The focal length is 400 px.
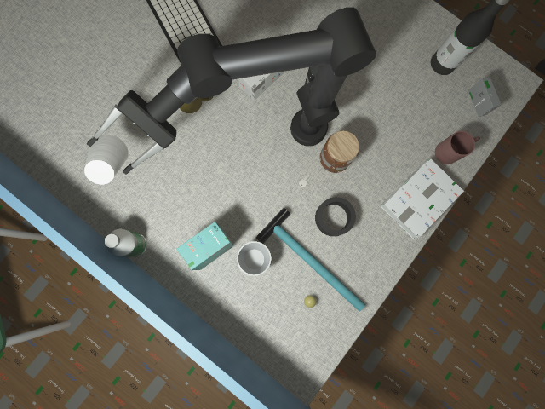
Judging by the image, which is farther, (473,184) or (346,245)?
(473,184)

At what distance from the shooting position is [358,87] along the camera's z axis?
1153 millimetres

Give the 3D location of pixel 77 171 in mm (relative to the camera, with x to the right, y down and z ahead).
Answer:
(-533, -89, 1082)

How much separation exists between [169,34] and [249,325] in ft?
2.758

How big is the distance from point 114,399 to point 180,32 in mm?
1423

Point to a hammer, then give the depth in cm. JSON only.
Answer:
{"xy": [306, 256], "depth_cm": 104.5}

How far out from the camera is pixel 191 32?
1.141 m

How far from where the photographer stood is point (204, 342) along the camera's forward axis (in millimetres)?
846

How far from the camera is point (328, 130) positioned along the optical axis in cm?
112.9

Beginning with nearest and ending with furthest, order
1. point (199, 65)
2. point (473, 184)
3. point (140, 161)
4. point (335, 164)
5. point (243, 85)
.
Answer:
point (199, 65)
point (140, 161)
point (335, 164)
point (243, 85)
point (473, 184)

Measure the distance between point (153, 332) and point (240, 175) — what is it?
932mm

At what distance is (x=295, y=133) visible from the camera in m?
1.087

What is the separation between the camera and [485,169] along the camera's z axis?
6.016 ft

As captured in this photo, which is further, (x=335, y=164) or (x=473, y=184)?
(x=473, y=184)

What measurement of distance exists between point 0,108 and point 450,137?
122.9 cm

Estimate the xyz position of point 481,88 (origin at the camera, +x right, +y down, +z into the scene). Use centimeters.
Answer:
(58.1, -32.3, 110.5)

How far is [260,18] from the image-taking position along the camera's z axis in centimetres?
117.5

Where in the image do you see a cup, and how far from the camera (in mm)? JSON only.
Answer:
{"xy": [254, 258], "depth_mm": 1060}

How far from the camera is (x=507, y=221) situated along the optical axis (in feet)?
5.905
